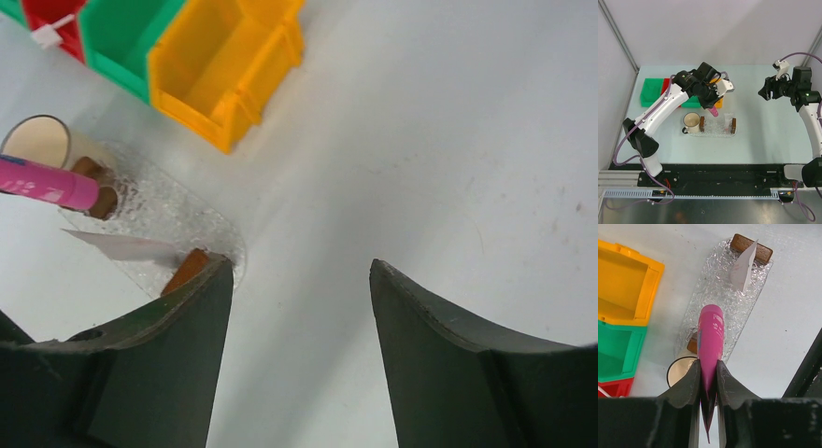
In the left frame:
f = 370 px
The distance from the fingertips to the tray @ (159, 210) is 13.8 inches.
